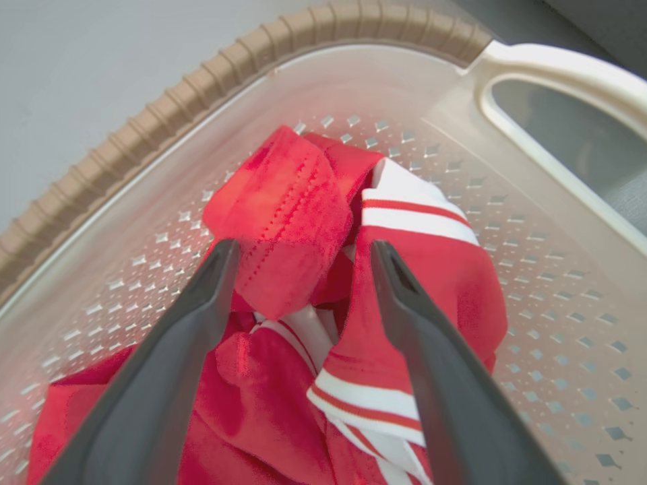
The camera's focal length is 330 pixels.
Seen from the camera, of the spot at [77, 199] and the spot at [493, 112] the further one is the spot at [493, 112].
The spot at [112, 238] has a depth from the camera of 11.0 centimetres.
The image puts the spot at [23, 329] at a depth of 10.2 centimetres.
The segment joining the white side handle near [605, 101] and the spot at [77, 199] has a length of 15.8 centimetres.
